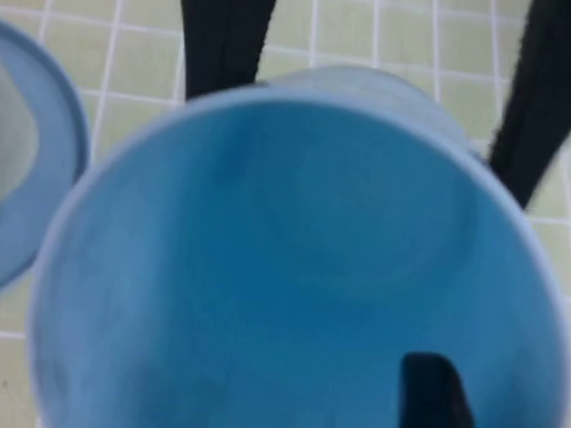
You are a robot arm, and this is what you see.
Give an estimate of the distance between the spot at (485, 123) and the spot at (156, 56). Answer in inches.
8.0 in
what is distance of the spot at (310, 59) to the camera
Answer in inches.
18.2 in
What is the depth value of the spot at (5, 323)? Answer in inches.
15.7 in
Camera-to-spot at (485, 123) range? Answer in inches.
18.1 in
